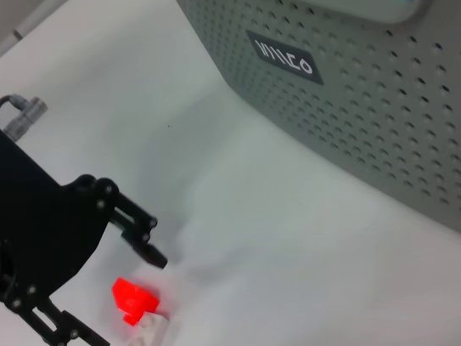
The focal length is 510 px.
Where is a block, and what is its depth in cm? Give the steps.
Position in the image: (137, 301)
Endpoints: (123, 310), (141, 287)
Size in the image = sqrt((141 - 123)^2 + (310 - 287)^2) = 29 px
Real size ≈ 1.9 cm
Depth = focal length * real size / size in the image = 510 * 1.9 / 29 = 33.4 cm
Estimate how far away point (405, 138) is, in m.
0.24
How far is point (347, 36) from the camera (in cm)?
21.2
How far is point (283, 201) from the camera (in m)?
0.35
